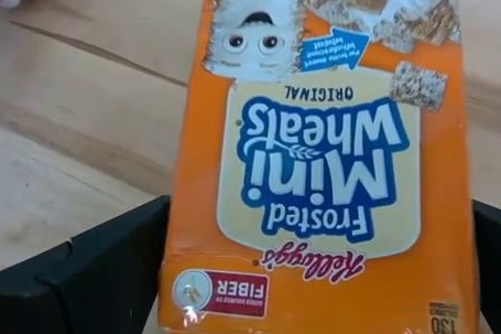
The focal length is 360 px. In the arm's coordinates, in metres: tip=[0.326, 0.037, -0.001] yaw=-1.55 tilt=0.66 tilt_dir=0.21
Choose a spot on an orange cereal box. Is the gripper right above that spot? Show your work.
Orange cereal box: pixel (319, 259)
Going straight down, the gripper lands at: (319, 214)
Error right in the picture: about 0.001 m
Error up in the picture: about -0.013 m
Picture right, in the arm's axes = (cos(yaw), sin(yaw)) = (cos(-1.55), sin(-1.55)) = (0.021, -1.000)
Picture up, in the arm's axes = (-sin(yaw), cos(yaw)) = (1.000, 0.021)
Move = error right * picture right + error up * picture up = 0.001 * (0.021, -1.000) + (-0.013) * (1.000, 0.021) = (-0.013, -0.001) m
New position = tip + move = (0.326, 0.037) + (-0.013, -0.001) = (0.313, 0.036) m
Length of the move = sqrt((-0.013)^2 + (-0.001)^2) = 0.013 m
Lined up (within 0.02 m)? 0.013 < 0.02, so yes
